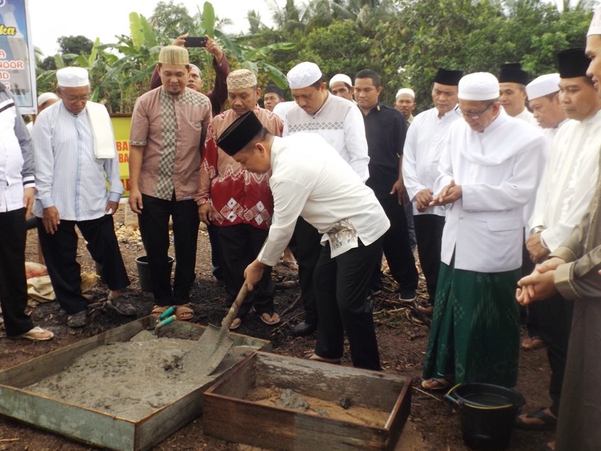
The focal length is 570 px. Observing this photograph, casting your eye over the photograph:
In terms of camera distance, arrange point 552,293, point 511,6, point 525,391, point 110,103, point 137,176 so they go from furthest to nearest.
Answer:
point 511,6
point 110,103
point 137,176
point 525,391
point 552,293

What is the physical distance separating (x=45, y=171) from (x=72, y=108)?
550 millimetres

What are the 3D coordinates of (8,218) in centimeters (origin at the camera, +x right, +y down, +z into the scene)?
(-209, -5, 404)

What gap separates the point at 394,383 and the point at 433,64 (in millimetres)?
13015

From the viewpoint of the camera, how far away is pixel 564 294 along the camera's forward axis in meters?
2.00

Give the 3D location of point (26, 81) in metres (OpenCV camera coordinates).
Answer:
(-2.54, -1.33, 5.22)

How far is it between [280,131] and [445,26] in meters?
12.1

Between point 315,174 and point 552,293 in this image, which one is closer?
point 552,293

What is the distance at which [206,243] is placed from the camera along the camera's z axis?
25.0ft

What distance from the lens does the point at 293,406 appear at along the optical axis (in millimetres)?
3252

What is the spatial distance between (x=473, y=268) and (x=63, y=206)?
316 cm

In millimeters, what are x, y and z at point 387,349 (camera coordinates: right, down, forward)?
(663, 947, 4371)

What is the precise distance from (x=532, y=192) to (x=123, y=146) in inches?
206

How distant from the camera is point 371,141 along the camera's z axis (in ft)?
17.9

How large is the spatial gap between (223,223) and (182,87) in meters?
1.18

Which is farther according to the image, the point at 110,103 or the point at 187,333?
the point at 110,103

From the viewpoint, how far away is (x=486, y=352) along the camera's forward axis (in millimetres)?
3369

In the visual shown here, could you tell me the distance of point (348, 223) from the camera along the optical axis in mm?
3373

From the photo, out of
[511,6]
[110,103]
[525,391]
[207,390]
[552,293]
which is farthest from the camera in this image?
[511,6]

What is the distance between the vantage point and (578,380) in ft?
6.74

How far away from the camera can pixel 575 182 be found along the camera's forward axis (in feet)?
9.21

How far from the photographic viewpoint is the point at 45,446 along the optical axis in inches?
115

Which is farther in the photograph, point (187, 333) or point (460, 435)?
point (187, 333)
